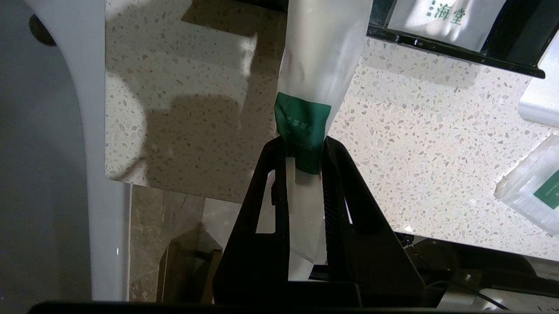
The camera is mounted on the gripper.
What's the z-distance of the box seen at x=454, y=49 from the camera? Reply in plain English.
Estimated at 0.16 m.
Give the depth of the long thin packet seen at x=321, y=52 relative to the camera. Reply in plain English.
Roughly 0.11 m from the viewpoint.
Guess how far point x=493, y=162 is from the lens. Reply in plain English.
0.25 m.
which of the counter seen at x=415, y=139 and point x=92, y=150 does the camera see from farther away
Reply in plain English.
Farther: point x=92, y=150
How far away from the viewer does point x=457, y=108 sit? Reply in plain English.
Close to 0.23 m.
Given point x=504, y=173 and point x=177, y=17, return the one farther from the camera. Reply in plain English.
Point x=504, y=173 is farther.
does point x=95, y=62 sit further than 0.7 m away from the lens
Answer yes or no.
no
